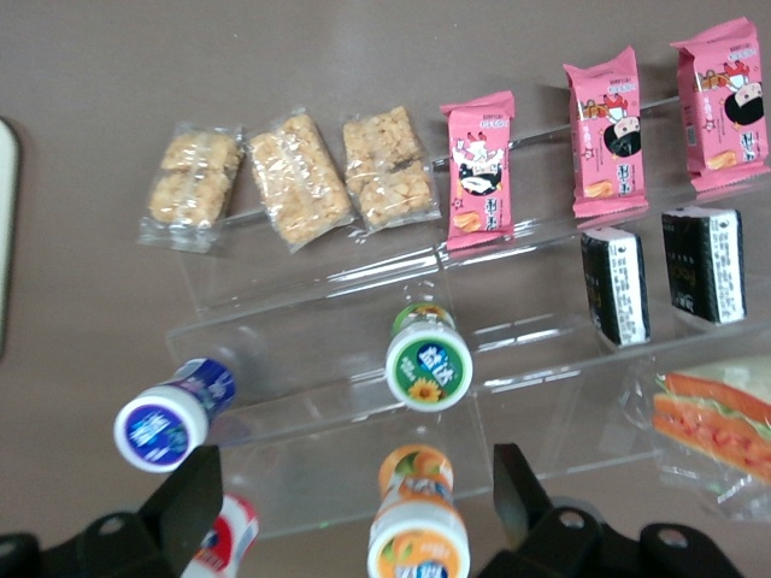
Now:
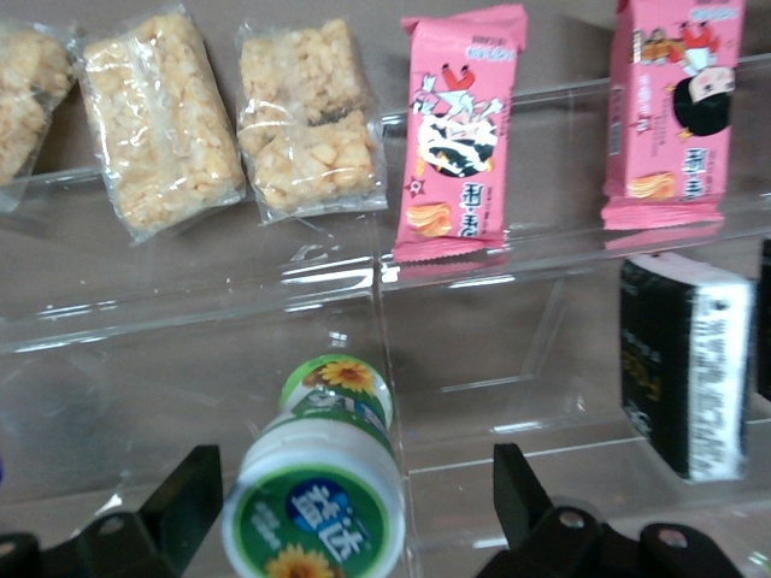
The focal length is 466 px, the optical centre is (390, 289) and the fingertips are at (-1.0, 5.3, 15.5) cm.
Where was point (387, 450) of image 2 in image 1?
[460, 335]
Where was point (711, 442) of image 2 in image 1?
[628, 323]
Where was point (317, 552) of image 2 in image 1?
[432, 381]
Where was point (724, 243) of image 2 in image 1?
[646, 218]
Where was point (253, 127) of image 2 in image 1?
[356, 177]
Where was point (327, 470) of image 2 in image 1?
[435, 339]
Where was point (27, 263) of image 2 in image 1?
[216, 273]
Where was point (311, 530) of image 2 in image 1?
[428, 370]
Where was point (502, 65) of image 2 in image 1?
[502, 129]
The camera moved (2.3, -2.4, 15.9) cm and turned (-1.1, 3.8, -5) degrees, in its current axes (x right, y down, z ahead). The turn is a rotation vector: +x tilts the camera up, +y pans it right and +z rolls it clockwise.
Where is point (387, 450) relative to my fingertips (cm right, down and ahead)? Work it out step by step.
Match in image 1: (460, 335)
Lens distortion: small
With the camera's turn undone = (460, 335) rotated by (1.1, -3.8, 5) degrees = (425, 330)
Parallax in y = 330 - 450 = -120 px
Pixels from centre = 330 - 289 = 41 px
Depth = (focal length * move down - pixels from centre * move ahead) / parallax = (466 * (-2.4) - 41 * 15.9) / (-120) = (-1118.4 - 651.9) / (-120) = -1770.3 / (-120) = 14.8 cm
Right of the camera = (x - centre x) * depth / focal length = (387 - 390) * 14.8 / 466 = -0.1 cm
Down from the camera = (y - centre y) * depth / focal length = (450 - 289) * 14.8 / 466 = 5.1 cm
Offset = (right, down, depth) - fingertips = (-0.1, 5.1, 14.8) - (-1.0, 5.3, 15.5) = (0.9, -0.2, -0.7) cm
Is that point where the fingertips would close? yes
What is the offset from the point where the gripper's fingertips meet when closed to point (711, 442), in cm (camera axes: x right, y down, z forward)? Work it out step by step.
Match in image 1: (628, 323)
Lens distortion: small
With the camera's turn undone = (628, 323) rotated by (1.1, -3.8, 5) degrees = (587, 332)
Parallax in x = 587 - 711 = -124 px
Pixels from centre = 587 - 390 = 197 px
Depth = (focal length * move right - pixels from centre * move ahead) / parallax = (466 * 2.3 - 197 * 15.9) / (-124) = (1071.8 - 3132.3) / (-124) = -2060.5 / (-124) = 16.6 cm
Right of the camera: about 11.6 cm
Down from the camera: about 5.5 cm
Offset = (right, down, depth) - fingertips = (11.6, 5.5, 16.6) - (-1.0, 5.3, 15.5) = (12.6, 0.2, 1.1) cm
Is that point where the fingertips would close? no
